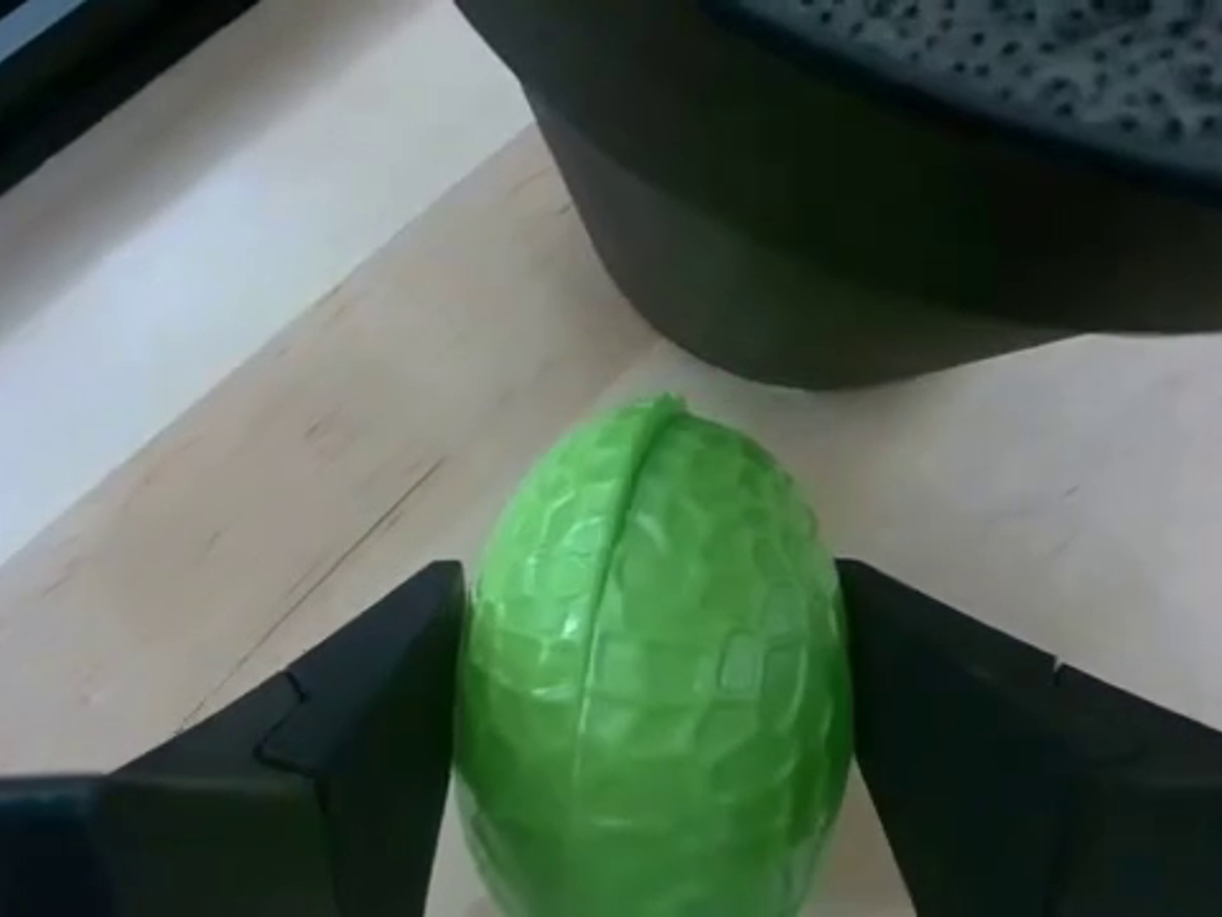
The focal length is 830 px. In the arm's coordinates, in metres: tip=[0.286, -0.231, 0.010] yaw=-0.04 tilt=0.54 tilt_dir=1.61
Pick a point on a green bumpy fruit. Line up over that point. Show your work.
Green bumpy fruit: pixel (653, 668)
Going straight down, the gripper lands at: (667, 596)
Gap right in the picture ~ -0.003 m
Gap up in the picture ~ -0.007 m
Picture right, in the arm's axes = (cos(yaw), sin(yaw)) = (cos(-0.04), sin(-0.04)) = (0.999, -0.040)
Picture up, in the arm's axes = (-sin(yaw), cos(yaw)) = (0.040, 0.999)
Move = gap right * picture right + gap up * picture up = -0.003 * (0.999, -0.040) + (-0.007) * (0.040, 0.999) = (-0.003, -0.007) m
Target = tip + move = (0.286, -0.231) + (-0.003, -0.007) = (0.283, -0.238) m
Distance to move = sqrt((-0.003)**2 + (-0.007)**2) = 0.008 m
Lined up to begin with (within 0.02 m)? 0.008 < 0.02, so yes
